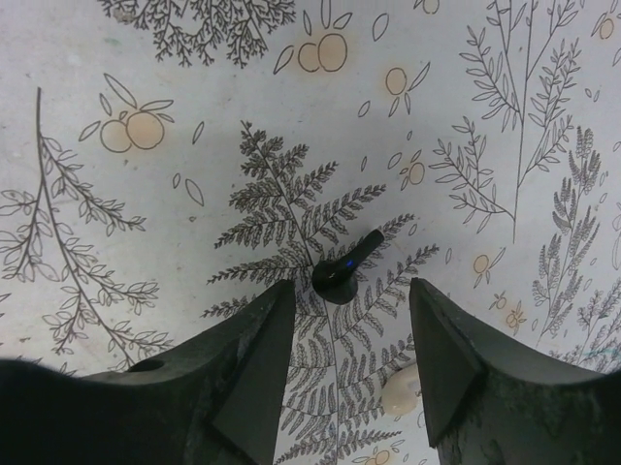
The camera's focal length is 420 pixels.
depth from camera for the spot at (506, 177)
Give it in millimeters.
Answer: about 166 mm
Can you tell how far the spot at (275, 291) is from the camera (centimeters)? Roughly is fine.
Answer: about 13 cm
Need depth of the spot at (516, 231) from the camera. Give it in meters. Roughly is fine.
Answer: about 0.18 m
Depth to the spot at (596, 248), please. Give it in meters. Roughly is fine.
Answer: about 0.20 m
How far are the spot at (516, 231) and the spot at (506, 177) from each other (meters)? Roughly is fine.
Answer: about 0.03 m
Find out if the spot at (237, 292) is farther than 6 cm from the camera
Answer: yes
